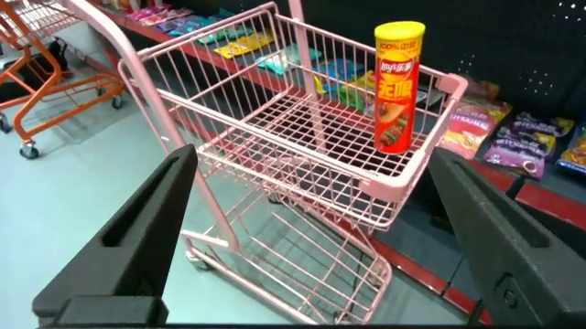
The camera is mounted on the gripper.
What is the depth value of the chip can @ (399,87), in m? Roughly is fine. Just the number.
0.45

Is the spot at pixel (16,36) more than 0.77 m from where the picture was taken? (yes/no)
yes

How far is the spot at pixel (351,306) from where the picture was taken, in m? Roughly is fine. Just the number.
0.89

Would you say the spot at pixel (405,269) is behind the spot at pixel (147,167), depth-wise, from the camera's view? (yes/no)
no

How much farther from the camera is the spot at pixel (244,291) than the spot at pixel (571,175), in m? Roughly is fine. Just the number.
0.35

how far away is the spot at pixel (510,187) from the camera in this shot
Answer in m. Roughly is fine. Just the number.
0.62

Distance between the spot at pixel (571,175) and the chip can @ (399,87) please
Answer in m. Roughly is fine. Just the number.
0.46

How distant is the spot at pixel (405,269) from the spot at pixel (244,291), in m? Roughly is fine. Just the number.
0.51

